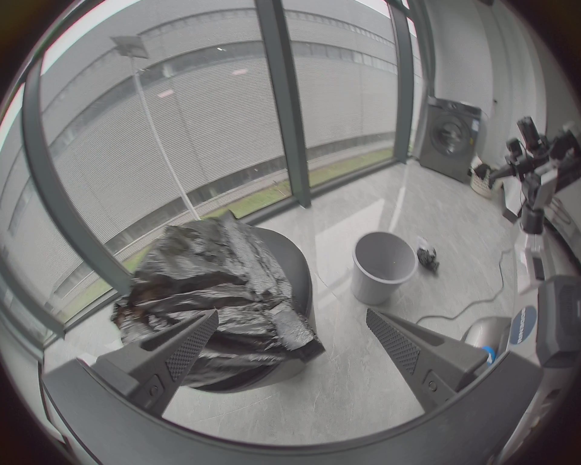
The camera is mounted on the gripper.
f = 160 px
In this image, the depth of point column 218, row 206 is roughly 984mm.
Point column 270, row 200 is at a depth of 1173mm.
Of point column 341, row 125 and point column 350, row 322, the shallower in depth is point column 350, row 322.
